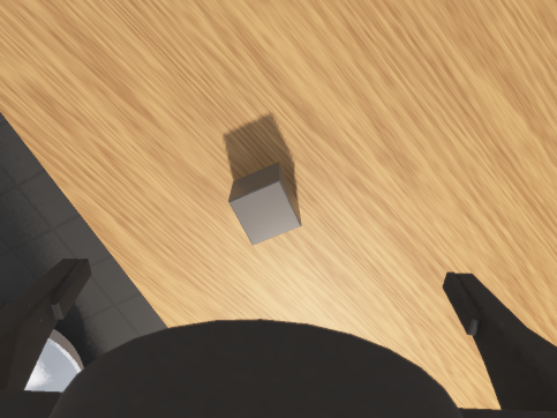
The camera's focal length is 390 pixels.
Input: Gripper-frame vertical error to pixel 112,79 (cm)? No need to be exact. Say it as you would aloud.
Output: Up by three centimetres
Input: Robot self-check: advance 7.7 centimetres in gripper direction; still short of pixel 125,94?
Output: Yes
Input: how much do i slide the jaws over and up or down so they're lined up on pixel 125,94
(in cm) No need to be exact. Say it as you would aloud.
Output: Left by eight centimetres, up by two centimetres
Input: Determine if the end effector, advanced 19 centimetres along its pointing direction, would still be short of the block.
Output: No
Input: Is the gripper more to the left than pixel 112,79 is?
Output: No
